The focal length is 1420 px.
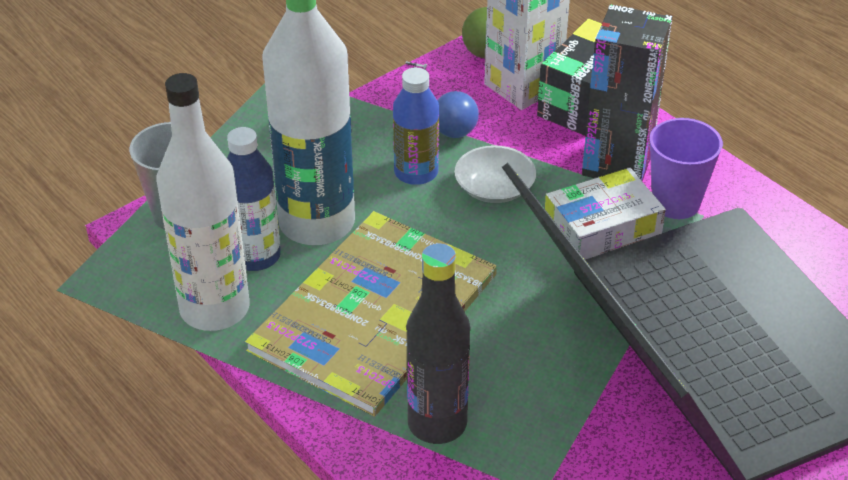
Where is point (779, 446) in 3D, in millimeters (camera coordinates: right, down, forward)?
(346, 201, 1378)

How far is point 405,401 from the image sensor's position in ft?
4.71

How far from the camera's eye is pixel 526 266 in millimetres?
1575

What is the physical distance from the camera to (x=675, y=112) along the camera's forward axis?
9.483ft

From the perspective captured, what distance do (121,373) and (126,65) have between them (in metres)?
0.87

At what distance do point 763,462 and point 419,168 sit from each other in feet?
1.75

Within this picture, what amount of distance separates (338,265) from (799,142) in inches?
60.48

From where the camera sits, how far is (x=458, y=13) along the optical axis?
3.15 metres

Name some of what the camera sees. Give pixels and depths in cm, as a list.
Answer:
- book (360, 313): 150.3 cm
- laptop (726, 336): 148.3 cm

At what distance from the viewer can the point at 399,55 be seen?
3032 millimetres

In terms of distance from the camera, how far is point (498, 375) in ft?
4.79

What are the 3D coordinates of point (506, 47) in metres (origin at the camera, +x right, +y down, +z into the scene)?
(0.101, -0.236, 1.740)

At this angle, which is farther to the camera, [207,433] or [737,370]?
[207,433]

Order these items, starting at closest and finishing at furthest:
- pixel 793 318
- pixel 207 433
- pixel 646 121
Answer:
pixel 793 318, pixel 646 121, pixel 207 433

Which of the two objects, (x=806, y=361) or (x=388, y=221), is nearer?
(x=806, y=361)

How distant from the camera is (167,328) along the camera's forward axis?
1508 mm

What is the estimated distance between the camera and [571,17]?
3133mm

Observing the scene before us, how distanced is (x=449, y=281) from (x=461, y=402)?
159mm
